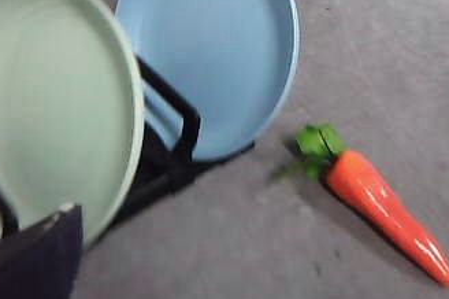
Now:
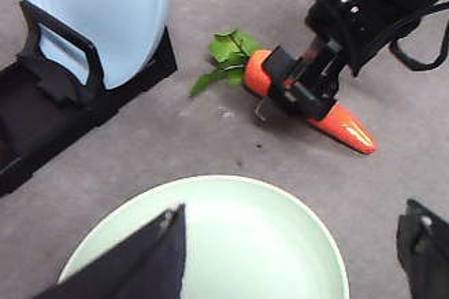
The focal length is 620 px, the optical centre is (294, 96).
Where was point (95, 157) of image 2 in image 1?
[168, 230]
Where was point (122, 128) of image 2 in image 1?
[197, 203]
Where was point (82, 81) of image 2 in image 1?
[168, 145]
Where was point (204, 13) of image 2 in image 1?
hidden
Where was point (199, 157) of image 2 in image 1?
[276, 253]
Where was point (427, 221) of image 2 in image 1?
on the gripper
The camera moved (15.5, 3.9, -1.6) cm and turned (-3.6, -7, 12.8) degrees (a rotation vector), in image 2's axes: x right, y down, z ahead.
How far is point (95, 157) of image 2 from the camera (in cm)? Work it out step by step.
In image 1: (168, 230)
Lens distortion: small
Corrected for the turn = (168, 230) rotated by (3.6, 7, -12.8) degrees = (273, 204)
Parallax in x = 273 - 95 = 178 px
Pixels from centre = 273 - 294 = -21 px
Depth = (focal length * move right - pixels from centre * move ahead) / parallax = (620 * 15.5 - (-21) * (-1.6)) / 178 = (9610 - 33.6) / 178 = 9576.4 / 178 = 53.8 cm
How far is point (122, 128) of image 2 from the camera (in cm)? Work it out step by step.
In image 1: (197, 203)
Lens distortion: small
Corrected for the turn = (197, 203) rotated by (3.6, 7, -12.8) degrees = (295, 173)
Parallax in x = 295 - 122 = 173 px
Pixels from centre = 295 - 294 = 1 px
Depth = (focal length * move right - pixels from centre * move ahead) / parallax = (620 * 15.5 - 1 * (-1.6)) / 173 = (9610 - (-1.6)) / 173 = 9611.6 / 173 = 55.6 cm
